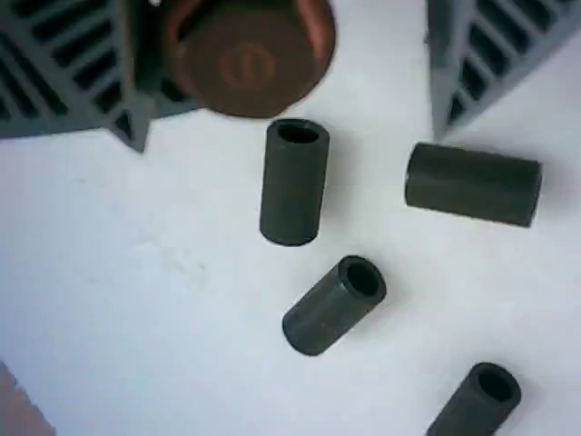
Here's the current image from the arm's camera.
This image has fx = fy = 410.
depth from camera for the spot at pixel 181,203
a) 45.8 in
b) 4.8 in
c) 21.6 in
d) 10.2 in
d) 10.2 in
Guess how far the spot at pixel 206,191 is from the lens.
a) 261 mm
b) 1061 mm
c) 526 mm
a) 261 mm
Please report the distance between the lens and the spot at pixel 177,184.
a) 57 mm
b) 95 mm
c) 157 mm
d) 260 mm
d) 260 mm
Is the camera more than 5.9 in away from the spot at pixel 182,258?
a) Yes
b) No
a) Yes
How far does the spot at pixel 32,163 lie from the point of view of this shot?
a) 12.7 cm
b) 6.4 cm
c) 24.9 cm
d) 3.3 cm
c) 24.9 cm
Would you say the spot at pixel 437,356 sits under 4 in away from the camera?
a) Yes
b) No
b) No
